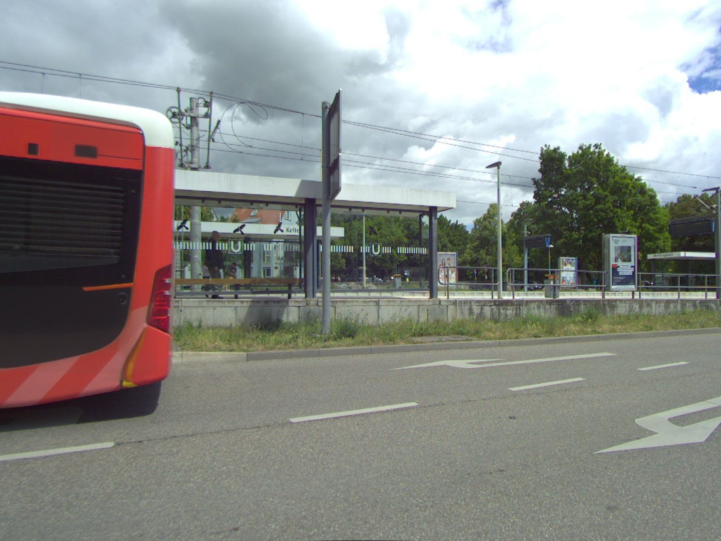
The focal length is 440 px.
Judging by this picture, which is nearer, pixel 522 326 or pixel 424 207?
pixel 522 326

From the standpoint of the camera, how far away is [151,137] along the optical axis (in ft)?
14.3

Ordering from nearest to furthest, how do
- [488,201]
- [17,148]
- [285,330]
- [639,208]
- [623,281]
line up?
[17,148] < [285,330] < [623,281] < [639,208] < [488,201]

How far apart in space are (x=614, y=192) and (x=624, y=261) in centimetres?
2770

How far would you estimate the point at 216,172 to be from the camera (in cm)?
1002

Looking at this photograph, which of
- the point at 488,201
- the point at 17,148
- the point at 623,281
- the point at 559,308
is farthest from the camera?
the point at 488,201

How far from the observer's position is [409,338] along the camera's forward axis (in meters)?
8.81

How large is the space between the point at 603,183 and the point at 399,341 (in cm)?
4232

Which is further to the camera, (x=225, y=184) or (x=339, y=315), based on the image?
(x=339, y=315)

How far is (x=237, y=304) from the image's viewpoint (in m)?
10.2

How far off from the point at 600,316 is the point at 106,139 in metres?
13.3

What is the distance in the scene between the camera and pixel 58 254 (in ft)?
13.3

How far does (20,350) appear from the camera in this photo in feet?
12.8

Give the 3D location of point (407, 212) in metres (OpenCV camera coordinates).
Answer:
(1.48, -1.75, 13.97)

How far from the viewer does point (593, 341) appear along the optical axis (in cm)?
977

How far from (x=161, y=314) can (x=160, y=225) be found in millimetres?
862

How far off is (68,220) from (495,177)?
11.7 metres

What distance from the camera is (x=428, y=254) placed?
1234 cm

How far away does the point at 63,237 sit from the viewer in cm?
413

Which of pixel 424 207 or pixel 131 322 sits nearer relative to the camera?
pixel 131 322

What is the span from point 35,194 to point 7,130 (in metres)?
0.55

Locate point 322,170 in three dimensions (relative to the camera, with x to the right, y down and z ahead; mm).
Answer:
(-796, -2039, 9472)

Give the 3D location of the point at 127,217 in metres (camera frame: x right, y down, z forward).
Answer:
(-2.22, -0.48, 4.26)
